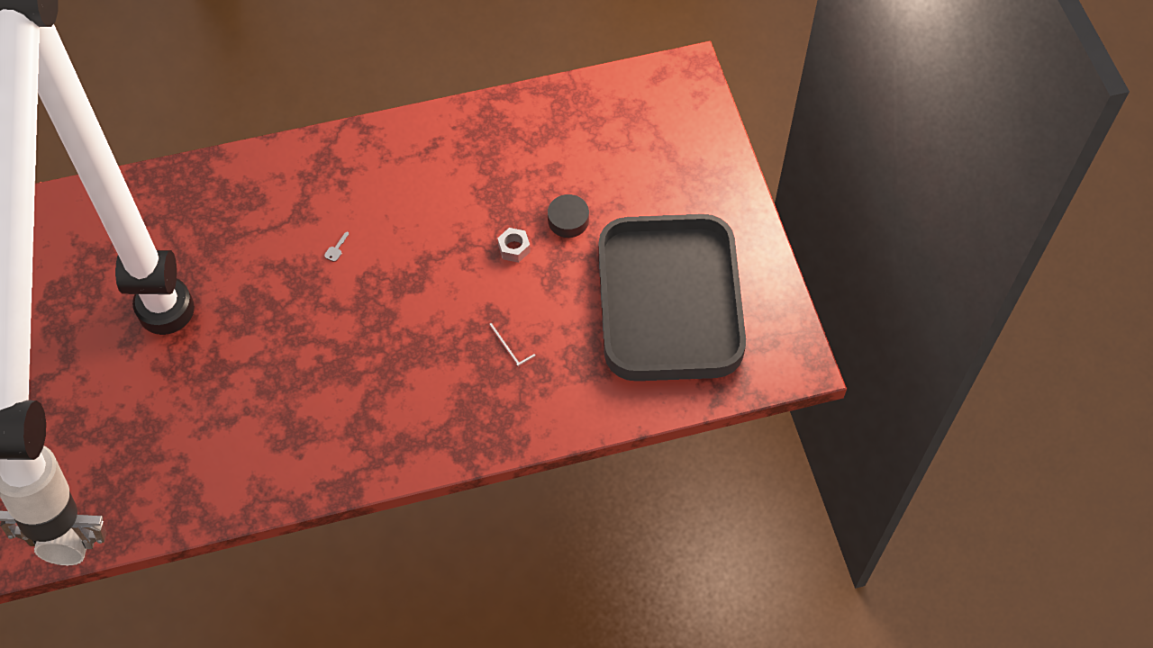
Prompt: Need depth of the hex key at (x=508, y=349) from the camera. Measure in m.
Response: Around 1.89 m.

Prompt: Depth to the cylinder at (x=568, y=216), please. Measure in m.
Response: Around 1.96 m.

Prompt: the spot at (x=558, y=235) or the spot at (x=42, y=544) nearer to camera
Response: The spot at (x=42, y=544).

